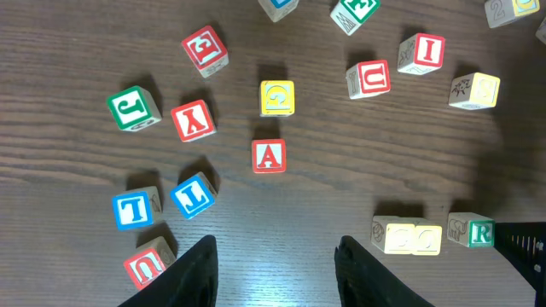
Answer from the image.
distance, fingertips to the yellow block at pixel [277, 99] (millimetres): 176
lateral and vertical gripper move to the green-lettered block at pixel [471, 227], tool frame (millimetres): right: 202, down: 119
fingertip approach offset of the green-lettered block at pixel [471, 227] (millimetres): 149
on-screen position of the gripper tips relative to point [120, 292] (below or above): above
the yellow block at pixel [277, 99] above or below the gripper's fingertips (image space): above
